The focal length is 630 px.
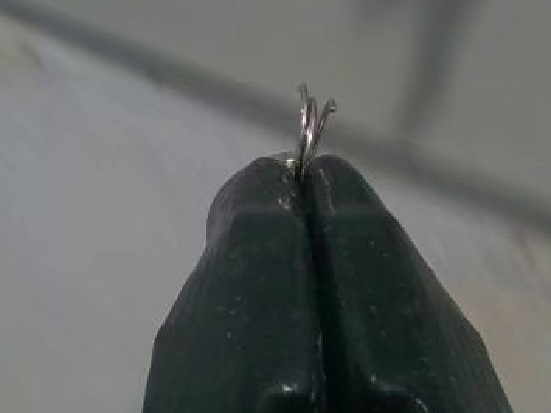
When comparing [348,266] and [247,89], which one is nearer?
[348,266]

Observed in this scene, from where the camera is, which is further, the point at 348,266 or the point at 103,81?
the point at 103,81

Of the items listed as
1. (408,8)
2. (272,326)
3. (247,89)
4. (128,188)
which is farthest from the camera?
(128,188)

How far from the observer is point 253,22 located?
155 millimetres

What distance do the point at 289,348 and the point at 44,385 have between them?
0.236 metres

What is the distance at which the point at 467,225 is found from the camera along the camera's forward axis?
15.1cm

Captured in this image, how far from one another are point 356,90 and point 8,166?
14.2cm

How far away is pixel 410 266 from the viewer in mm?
72

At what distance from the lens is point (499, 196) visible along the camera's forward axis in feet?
0.473

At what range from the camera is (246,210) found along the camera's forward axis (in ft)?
0.250

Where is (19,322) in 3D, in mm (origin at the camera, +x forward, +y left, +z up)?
(259, 106, -48)

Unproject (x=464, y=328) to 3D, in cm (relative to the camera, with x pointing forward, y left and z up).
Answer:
(6.9, -2.0, -1.3)

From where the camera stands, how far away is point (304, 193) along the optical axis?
0.088m

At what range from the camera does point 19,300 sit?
0.832 ft

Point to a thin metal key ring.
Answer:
(311, 118)

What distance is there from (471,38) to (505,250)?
0.050 m

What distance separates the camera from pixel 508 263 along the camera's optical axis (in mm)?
150

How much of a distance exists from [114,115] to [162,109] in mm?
20
